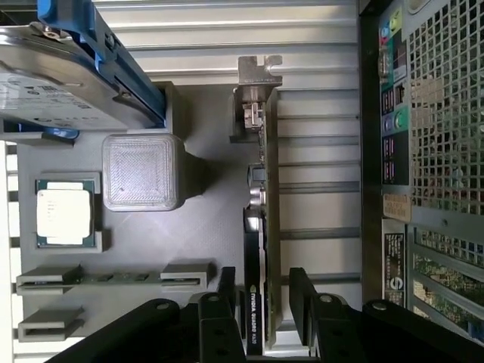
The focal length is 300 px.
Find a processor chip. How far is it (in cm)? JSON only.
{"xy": [66, 213], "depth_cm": 23.2}
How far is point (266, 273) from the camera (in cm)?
17.5
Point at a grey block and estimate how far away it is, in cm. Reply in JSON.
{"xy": [143, 172], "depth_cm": 10.9}
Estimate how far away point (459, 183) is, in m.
0.150
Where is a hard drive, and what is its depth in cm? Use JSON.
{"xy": [44, 83], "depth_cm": 13.6}
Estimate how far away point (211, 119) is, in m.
0.246
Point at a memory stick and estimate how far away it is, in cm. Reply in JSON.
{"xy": [113, 277], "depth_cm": 24.1}
